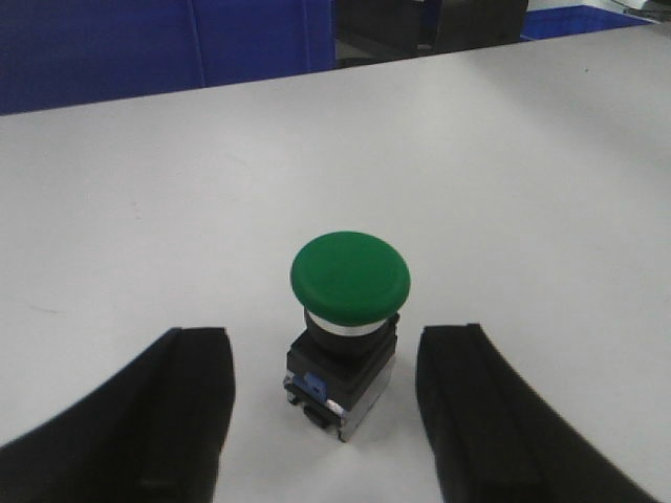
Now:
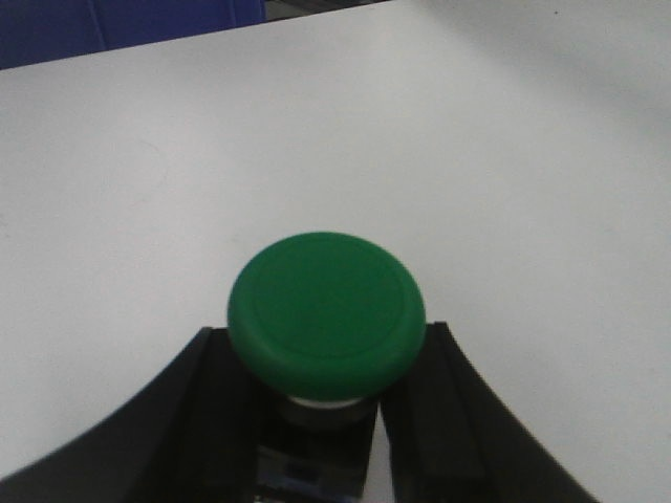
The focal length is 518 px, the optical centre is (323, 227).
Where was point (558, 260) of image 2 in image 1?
[550, 269]
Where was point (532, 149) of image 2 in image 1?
[544, 183]
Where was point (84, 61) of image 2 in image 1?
[192, 94]
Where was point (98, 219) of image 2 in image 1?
[200, 211]
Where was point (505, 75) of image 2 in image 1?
[533, 123]
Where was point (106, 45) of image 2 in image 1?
[206, 82]
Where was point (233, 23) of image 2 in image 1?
[308, 68]
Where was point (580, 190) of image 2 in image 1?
[579, 218]
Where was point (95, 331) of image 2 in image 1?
[197, 286]
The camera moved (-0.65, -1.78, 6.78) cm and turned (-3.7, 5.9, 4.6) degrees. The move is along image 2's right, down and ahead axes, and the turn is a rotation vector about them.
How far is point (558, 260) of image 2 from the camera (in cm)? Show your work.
Match in image 1: (550, 269)
Lens distortion: small
With the camera's turn undone = (550, 269) rotated by (3.7, -5.9, -4.6) degrees = (490, 219)
Shift in x = 490 - 558 = -68 px
Pixels from centre = 490 - 323 = 167 px
Depth = (focal length · move right - pixels from centre · move ahead) / shift = (518 · (-0.65) - 167 · 6.78) / (-68) = (-336.7 - 1132.26) / (-68) = -1468.96 / (-68) = 21.6 cm
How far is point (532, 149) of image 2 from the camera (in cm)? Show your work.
Match in image 1: (544, 183)
Lens distortion: small
With the camera's turn undone = (544, 183) rotated by (3.7, -5.9, -4.6) degrees = (480, 136)
Shift in x = 480 - 532 = -52 px
Pixels from centre = 480 - 323 = 157 px
Depth = (focal length · move right - pixels from centre · move ahead) / shift = (518 · (-0.65) - 157 · 6.78) / (-52) = (-336.7 - 1064.46) / (-52) = -1401.16 / (-52) = 26.9 cm
